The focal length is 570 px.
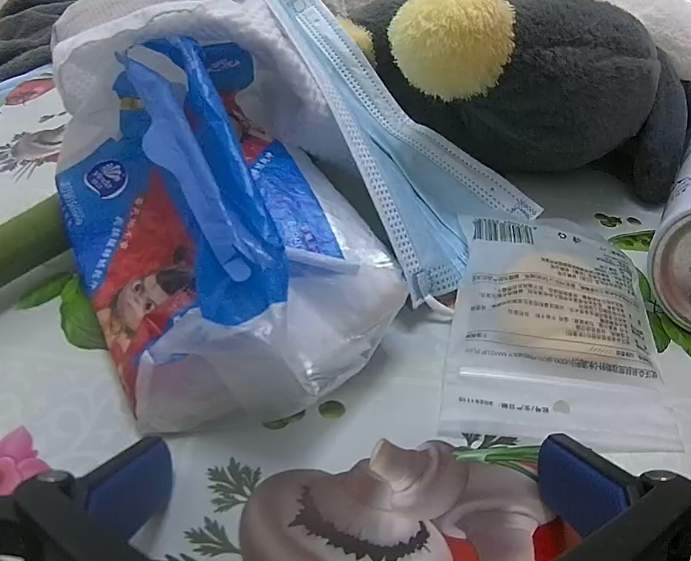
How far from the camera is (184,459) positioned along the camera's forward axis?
0.155m

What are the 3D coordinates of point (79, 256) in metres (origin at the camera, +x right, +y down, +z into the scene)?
(-0.107, -0.011, 0.212)

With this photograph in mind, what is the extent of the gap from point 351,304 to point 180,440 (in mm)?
66

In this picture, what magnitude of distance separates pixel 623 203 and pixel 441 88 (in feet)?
0.412

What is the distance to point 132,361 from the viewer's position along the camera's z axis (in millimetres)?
167

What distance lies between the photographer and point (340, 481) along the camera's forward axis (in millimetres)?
149

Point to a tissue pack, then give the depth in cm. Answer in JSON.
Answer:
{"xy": [223, 265], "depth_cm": 14.3}

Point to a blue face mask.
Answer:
(408, 173)

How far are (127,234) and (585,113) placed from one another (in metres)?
0.202

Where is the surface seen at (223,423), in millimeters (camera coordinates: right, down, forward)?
(-37, 43, 166)

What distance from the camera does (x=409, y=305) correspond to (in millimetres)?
209

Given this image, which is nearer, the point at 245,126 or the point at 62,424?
the point at 62,424

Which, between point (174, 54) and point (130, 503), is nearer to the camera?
point (130, 503)

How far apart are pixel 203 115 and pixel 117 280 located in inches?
2.92

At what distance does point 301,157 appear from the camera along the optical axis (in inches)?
7.83

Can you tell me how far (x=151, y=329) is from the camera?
6.58 inches

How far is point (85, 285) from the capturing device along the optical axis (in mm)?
207

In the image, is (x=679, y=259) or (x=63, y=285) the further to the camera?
(x=63, y=285)

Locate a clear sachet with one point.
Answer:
(557, 319)

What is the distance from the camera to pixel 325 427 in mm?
165
